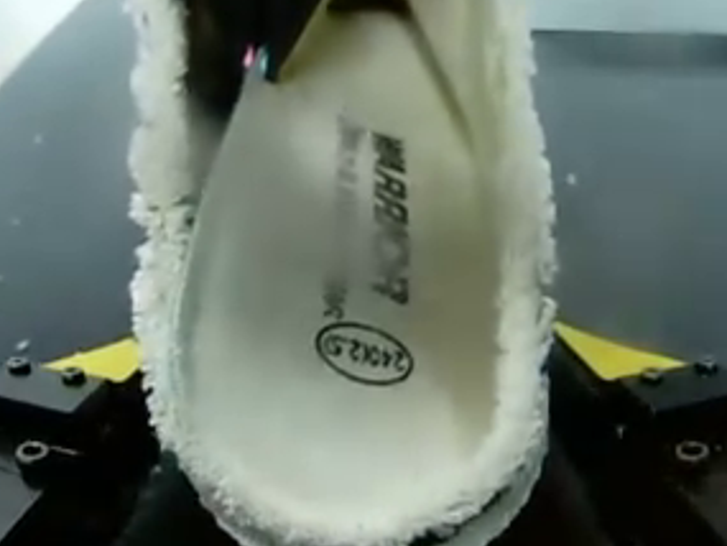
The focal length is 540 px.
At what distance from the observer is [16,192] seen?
0.618 ft

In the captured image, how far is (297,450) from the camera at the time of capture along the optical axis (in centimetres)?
8.6

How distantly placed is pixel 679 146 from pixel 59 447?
27.0 centimetres

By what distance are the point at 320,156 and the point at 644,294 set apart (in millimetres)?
112

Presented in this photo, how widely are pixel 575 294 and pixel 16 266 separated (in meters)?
0.181

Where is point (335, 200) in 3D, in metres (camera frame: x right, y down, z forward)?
(-0.006, -0.016, 0.115)

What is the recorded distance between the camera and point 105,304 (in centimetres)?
14.9

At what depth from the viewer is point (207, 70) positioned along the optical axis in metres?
0.117

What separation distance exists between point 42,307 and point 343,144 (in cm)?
10.6

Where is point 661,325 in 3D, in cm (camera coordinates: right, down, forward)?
(8.9, 2.0, 14.6)

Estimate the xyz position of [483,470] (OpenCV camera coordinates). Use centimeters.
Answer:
(1.9, 3.3, 8.2)

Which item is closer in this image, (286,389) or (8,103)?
(286,389)

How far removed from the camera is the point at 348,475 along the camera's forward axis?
0.275 feet

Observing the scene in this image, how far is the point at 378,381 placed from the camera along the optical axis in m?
0.098

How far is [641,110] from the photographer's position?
0.845 feet

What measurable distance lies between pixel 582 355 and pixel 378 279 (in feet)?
0.143

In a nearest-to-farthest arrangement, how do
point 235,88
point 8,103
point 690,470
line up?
point 690,470 < point 235,88 < point 8,103

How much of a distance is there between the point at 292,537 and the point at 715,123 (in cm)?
29.3

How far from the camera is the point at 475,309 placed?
105 millimetres

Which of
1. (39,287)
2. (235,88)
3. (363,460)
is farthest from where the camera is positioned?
(39,287)

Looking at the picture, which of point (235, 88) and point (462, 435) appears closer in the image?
point (462, 435)

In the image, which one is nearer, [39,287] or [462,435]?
[462,435]

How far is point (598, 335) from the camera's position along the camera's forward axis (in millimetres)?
146
